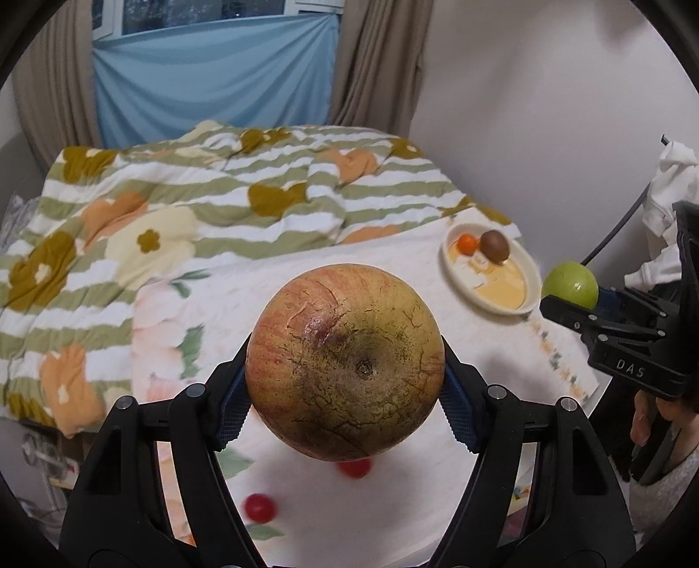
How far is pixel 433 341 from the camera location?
8.1 centimetres

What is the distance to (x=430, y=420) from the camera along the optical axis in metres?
0.255

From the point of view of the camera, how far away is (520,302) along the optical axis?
15.06 inches

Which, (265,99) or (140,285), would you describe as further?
(265,99)

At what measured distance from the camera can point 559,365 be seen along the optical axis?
31.4 centimetres

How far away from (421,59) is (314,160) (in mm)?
909

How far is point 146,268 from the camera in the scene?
52.4cm

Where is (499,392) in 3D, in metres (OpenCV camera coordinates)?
(0.047, 0.039, 0.068)

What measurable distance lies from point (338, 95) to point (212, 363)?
1413mm

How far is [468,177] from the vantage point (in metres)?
1.079

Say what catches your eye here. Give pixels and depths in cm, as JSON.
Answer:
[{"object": "small green apple", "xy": [570, 283], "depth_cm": 15.2}, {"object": "big reddish-yellow apple", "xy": [344, 362], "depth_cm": 6.7}]

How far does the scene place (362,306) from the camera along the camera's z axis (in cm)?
7.3

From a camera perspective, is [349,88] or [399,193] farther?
[349,88]

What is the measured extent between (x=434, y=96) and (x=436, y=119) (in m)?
0.124

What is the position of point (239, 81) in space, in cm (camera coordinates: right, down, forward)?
(-55.8, -95.5, 105.8)

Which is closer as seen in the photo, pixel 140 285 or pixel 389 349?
pixel 389 349

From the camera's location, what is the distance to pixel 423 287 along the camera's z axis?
382 mm

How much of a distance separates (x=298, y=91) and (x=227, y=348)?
1441mm
